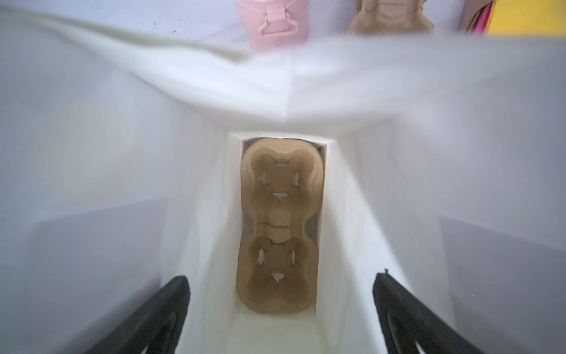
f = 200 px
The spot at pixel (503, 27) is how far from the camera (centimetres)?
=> about 23.1 cm
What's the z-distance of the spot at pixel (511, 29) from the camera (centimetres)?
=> about 23.0 cm
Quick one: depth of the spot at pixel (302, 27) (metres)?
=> about 0.245 m
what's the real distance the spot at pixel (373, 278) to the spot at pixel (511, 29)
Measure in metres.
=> about 0.314 m
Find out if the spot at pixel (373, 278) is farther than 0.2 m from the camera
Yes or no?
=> no
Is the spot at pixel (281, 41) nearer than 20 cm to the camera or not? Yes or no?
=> no
